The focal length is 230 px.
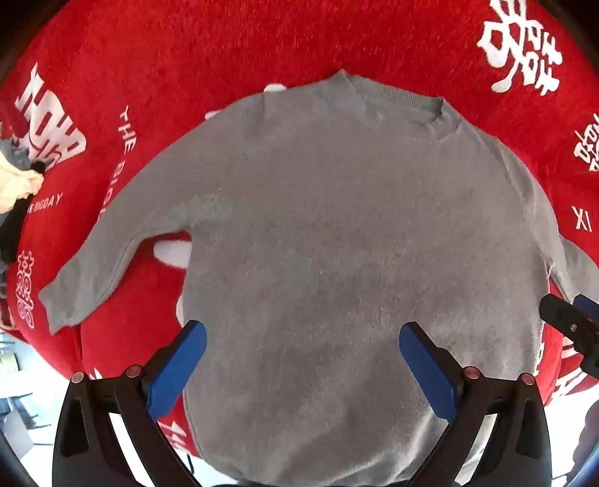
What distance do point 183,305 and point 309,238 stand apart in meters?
0.137

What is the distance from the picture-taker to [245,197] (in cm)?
21.2

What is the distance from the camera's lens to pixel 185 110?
0.870ft

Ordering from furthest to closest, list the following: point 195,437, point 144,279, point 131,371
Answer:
point 144,279 → point 195,437 → point 131,371

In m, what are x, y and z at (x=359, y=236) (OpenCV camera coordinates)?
(0.050, -0.017, 0.199)

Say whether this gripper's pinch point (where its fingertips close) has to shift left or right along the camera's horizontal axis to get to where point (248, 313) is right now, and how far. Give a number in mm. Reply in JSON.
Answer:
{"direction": "left", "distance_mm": 46}

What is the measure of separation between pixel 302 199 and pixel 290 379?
15.8cm

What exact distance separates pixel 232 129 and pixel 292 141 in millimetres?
82

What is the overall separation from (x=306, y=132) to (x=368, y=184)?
3.66 inches

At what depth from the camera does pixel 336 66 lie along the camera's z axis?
21.4 centimetres

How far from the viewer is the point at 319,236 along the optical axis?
202 millimetres

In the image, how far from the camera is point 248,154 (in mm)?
228

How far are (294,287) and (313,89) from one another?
0.248 meters

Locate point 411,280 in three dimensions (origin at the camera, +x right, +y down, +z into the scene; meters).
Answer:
(0.095, 0.022, 0.186)

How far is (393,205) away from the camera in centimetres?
20.2

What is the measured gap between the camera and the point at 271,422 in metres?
0.158

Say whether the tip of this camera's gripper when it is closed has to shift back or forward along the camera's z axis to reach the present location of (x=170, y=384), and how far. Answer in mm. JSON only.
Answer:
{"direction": "back", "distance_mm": 62}

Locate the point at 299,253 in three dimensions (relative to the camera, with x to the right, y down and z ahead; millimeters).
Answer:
(-2, -2, 200)

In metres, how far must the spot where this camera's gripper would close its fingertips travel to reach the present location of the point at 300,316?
0.056

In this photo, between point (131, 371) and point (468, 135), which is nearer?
point (131, 371)

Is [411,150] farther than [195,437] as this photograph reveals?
Yes

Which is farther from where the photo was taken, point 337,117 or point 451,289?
point 337,117

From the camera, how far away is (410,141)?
0.222 metres

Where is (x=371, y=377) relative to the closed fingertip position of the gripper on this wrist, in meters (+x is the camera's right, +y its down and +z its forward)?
(0.056, 0.063, 0.031)

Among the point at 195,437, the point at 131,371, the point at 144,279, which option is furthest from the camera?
the point at 144,279

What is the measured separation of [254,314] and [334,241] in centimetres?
9.3

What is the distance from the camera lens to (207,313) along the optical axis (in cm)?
19.3
